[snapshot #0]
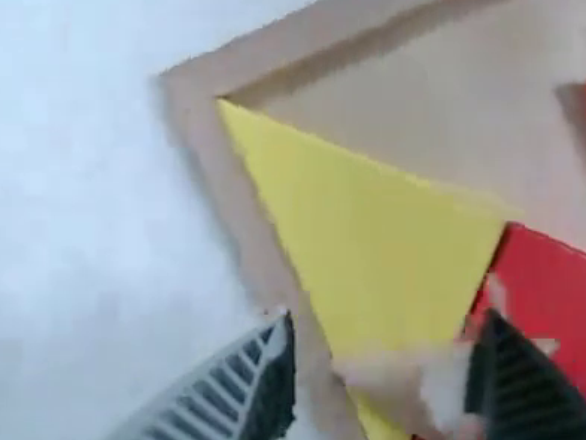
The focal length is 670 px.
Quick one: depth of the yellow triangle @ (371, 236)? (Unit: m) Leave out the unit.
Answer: 0.148
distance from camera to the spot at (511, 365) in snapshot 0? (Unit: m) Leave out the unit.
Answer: 0.110
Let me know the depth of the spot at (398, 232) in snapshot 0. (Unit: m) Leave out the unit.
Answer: 0.148
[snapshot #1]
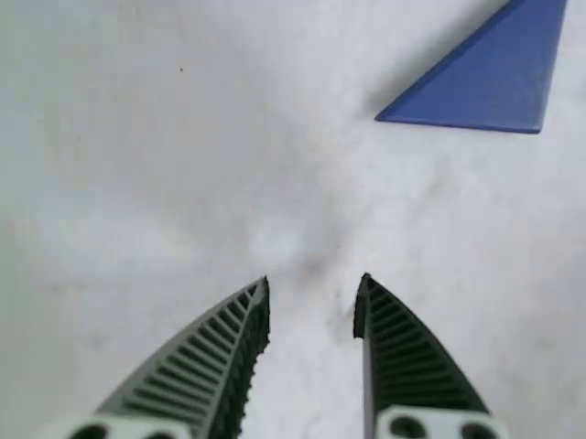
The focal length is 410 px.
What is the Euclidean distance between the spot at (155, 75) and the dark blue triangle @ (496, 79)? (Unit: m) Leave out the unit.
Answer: 0.095
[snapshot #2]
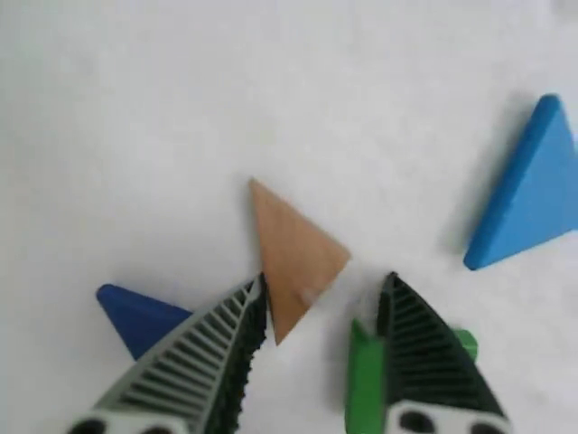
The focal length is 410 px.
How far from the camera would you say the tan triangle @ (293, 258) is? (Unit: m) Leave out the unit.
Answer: 0.123
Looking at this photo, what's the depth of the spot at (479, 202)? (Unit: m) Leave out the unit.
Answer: 0.118
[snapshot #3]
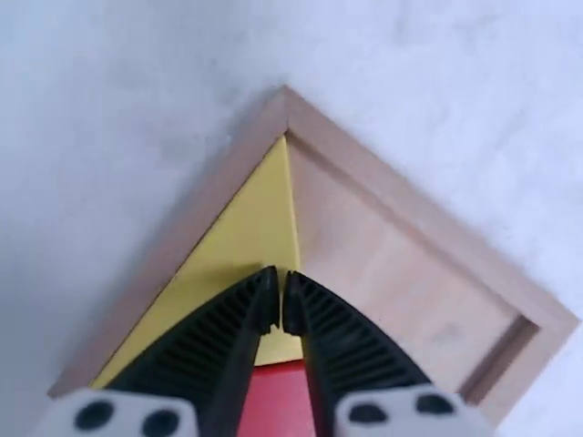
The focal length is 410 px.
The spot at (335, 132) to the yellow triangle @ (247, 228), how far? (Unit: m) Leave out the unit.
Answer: 0.040
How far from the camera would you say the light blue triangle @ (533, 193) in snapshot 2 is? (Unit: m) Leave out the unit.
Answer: 0.109
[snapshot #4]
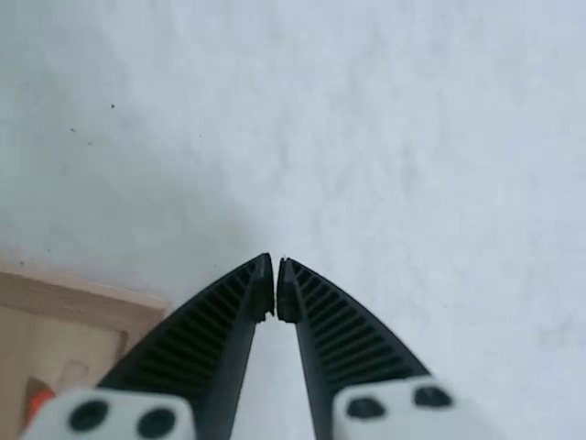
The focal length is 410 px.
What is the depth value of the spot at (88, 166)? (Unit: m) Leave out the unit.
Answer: 0.133
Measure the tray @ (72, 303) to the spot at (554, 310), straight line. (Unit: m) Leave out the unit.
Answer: 0.165
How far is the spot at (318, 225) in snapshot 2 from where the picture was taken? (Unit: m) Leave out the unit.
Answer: 0.123
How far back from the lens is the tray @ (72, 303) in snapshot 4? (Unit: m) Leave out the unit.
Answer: 0.131
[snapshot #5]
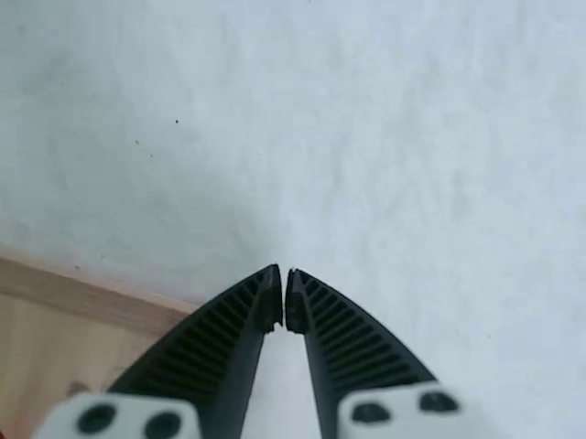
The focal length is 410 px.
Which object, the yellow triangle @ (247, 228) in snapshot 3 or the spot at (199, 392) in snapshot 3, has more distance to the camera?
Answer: yellow triangle @ (247, 228) in snapshot 3
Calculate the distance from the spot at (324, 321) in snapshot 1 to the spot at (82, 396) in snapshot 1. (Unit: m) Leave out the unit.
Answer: 0.087
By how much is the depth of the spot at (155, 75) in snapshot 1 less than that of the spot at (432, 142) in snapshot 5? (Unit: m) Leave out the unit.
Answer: 0.022
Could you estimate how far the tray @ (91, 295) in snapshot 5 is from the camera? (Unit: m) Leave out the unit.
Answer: 0.132
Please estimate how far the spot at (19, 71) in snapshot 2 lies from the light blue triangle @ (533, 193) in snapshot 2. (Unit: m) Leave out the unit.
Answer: 0.147
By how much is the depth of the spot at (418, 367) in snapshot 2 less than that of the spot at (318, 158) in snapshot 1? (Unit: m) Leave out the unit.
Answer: 0.035
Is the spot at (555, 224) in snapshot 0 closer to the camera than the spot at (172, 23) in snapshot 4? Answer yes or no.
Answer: No.
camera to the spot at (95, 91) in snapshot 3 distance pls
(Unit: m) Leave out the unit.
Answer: 0.123
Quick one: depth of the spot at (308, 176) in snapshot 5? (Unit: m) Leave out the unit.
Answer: 0.139
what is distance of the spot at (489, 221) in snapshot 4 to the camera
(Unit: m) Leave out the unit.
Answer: 0.145
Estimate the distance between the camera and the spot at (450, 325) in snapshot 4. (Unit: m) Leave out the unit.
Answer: 0.148
